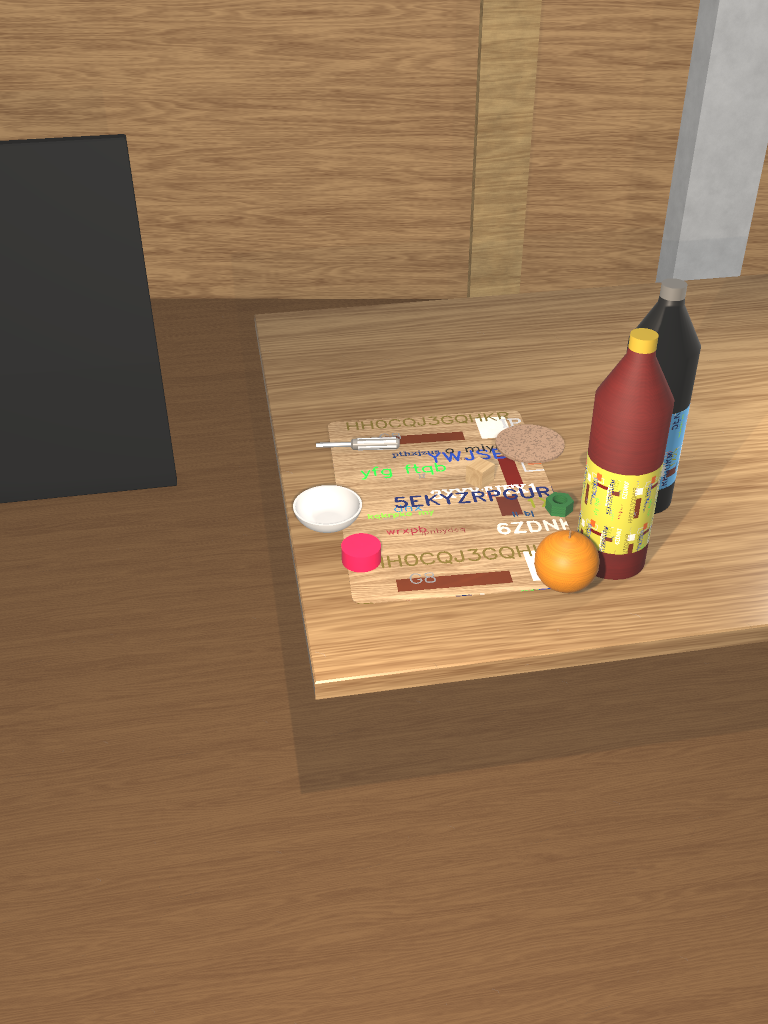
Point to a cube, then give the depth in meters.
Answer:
(480, 473), 1.428 meters

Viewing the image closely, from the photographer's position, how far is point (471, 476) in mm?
1443

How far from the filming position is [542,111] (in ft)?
11.957

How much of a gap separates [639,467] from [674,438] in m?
0.170

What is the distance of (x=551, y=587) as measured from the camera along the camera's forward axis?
124.5 centimetres

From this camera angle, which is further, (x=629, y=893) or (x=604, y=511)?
(x=629, y=893)

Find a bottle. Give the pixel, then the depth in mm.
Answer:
(626,458), 1180 mm

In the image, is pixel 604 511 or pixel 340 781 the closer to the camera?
pixel 604 511

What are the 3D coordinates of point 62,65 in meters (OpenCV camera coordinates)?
(-1.102, -1.530, 3.576)

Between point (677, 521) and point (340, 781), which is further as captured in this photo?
point (340, 781)

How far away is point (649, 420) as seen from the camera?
1150 millimetres

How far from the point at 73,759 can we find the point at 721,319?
157.7cm

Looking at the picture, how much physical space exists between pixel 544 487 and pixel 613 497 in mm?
235

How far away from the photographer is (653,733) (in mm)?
2272

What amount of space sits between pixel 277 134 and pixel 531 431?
2542 millimetres

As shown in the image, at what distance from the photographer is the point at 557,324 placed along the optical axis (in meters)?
1.854

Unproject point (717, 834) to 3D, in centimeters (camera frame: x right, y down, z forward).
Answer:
(65.9, 63.7, 206.0)

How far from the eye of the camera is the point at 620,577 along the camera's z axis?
4.206 ft

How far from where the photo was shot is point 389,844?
204.6cm
